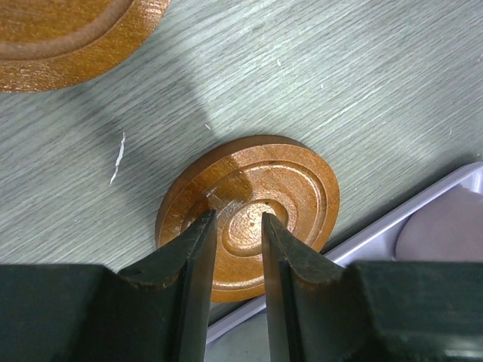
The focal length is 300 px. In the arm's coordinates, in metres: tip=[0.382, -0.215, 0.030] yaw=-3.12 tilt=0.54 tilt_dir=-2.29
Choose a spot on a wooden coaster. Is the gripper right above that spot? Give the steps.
Wooden coaster: at (252, 176)
Where the gripper would land: (233, 209)
Gap right in the picture: about 0.009 m
Gap up in the picture: about 0.018 m
Picture right, in the arm's axes = (cos(yaw), sin(yaw)) = (cos(-3.12), sin(-3.12)) = (-1.000, -0.022)
Picture up, in the arm's axes = (-sin(yaw), cos(yaw)) = (0.022, -1.000)
Move = gap right * picture right + gap up * picture up = 0.009 * (-1.000, -0.022) + 0.018 * (0.022, -1.000) = (-0.009, -0.018) m
Target = tip + move = (0.382, -0.215) + (-0.009, -0.018) = (0.373, -0.233) m
Length of the move = sqrt((-0.009)^2 + (-0.018)^2) = 0.02012 m
Lined up (within 0.02 m)? 0.02012 >= 0.02, so no
